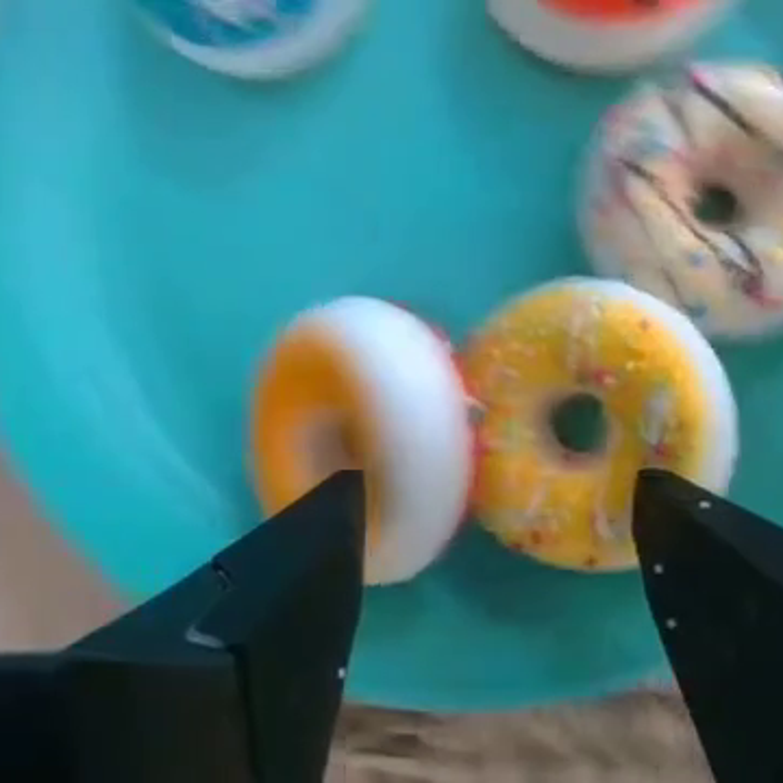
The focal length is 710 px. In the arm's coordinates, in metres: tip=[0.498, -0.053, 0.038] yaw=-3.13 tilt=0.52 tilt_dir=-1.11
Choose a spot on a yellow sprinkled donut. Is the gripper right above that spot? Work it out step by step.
Yellow sprinkled donut: pixel (592, 425)
Where the gripper would land: (523, 504)
Error right in the picture ~ 0.011 m
Error up in the picture ~ 0.014 m
Picture right, in the arm's axes = (cos(yaw), sin(yaw)) = (cos(-3.13), sin(-3.13)) = (-1.000, -0.012)
Picture up, in the arm's axes = (-sin(yaw), cos(yaw)) = (0.012, -1.000)
Move = error right * picture right + error up * picture up = 0.011 * (-1.000, -0.012) + 0.014 * (0.012, -1.000) = (-0.011, -0.014) m
Target = tip + move = (0.498, -0.053) + (-0.011, -0.014) = (0.487, -0.067) m
Distance to move = sqrt((-0.011)**2 + (-0.014)**2) = 0.018 m
Lined up (within 0.02 m)? 0.018 < 0.02, so yes
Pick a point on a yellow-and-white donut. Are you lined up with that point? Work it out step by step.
Yellow-and-white donut: pixel (359, 442)
Where the gripper would land: (523, 504)
Error right in the picture ~ -0.026 m
Error up in the picture ~ 0.010 m
Picture right, in the arm's axes = (cos(yaw), sin(yaw)) = (cos(-3.13), sin(-3.13)) = (-1.000, -0.012)
Picture up, in the arm's axes = (-sin(yaw), cos(yaw)) = (0.012, -1.000)
Move = error right * picture right + error up * picture up = -0.026 * (-1.000, -0.012) + 0.010 * (0.012, -1.000) = (0.026, -0.010) m
Target = tip + move = (0.498, -0.053) + (0.026, -0.010) = (0.524, -0.063) m
Distance to move = sqrt(0.026**2 + (-0.010)**2) = 0.028 m
Lined up (within 0.02 m)? 0.028 >= 0.02, so no
